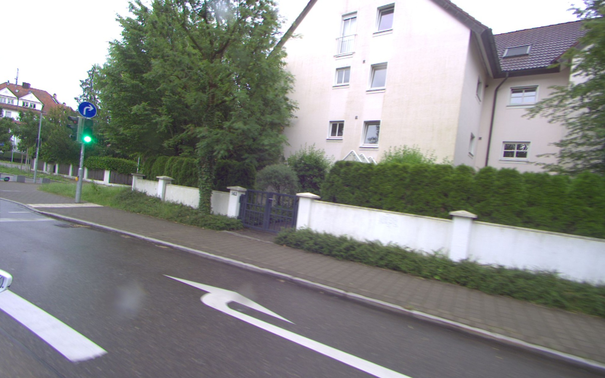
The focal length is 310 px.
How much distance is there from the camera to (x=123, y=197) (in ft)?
43.7

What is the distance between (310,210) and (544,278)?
5.28 meters

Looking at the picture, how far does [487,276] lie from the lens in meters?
5.98

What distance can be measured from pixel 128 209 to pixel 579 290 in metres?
12.9

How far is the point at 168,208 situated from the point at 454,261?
352 inches

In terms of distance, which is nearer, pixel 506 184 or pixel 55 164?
pixel 506 184

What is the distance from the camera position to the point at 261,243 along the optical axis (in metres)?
8.10

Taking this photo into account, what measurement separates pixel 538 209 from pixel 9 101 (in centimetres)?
9785

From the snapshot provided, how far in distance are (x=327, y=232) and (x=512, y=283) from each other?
4.20 metres

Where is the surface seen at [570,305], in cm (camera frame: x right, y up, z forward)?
(449, -176, 524)

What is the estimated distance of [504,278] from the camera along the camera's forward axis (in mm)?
5866

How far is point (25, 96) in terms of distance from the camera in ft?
233

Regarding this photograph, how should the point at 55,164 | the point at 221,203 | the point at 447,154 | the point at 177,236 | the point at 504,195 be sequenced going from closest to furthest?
1. the point at 504,195
2. the point at 177,236
3. the point at 221,203
4. the point at 447,154
5. the point at 55,164

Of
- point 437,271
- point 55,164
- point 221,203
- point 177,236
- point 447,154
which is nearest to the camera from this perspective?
point 437,271

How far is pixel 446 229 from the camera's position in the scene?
23.0ft

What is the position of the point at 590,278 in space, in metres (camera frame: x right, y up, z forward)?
(5.34, -1.46, 5.80)

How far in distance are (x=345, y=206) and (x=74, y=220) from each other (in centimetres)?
737

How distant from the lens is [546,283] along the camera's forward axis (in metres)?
5.57

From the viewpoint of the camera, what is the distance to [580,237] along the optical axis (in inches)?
231

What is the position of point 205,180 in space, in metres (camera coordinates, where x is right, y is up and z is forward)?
(-3.16, 0.51, 9.99)

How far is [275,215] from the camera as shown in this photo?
11.4 meters

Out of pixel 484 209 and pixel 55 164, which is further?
pixel 55 164

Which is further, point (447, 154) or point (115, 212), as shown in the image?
point (447, 154)
